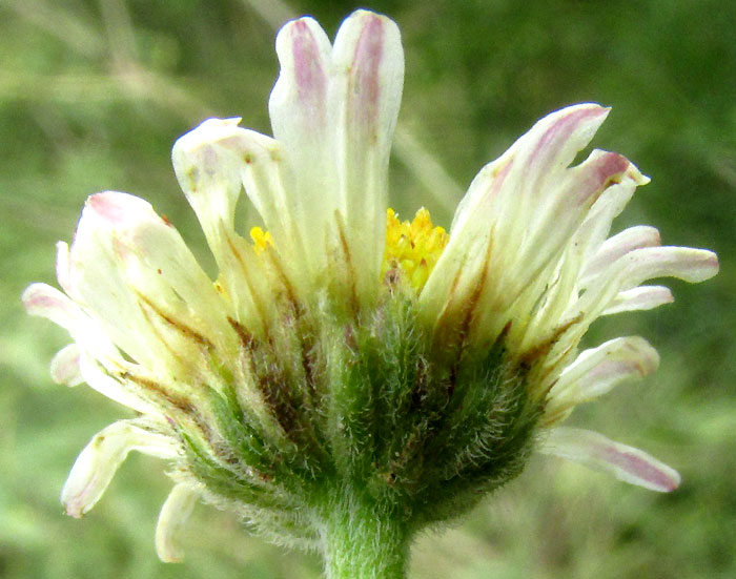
Let me know the depth of the spot at (295, 440). Give it in inches. Round it.
Approx. 2 in.
Need depth of the flower head from the camera. Give it in inches. Round it.
Approx. 2 in.
Could you check if the curled petal @ (523, 220) is closer to the camera than 3.4 in?
Yes.
What's the z-distance of the white petal @ (339, 141) from the camera in inches? Round it.
Approx. 2 in.
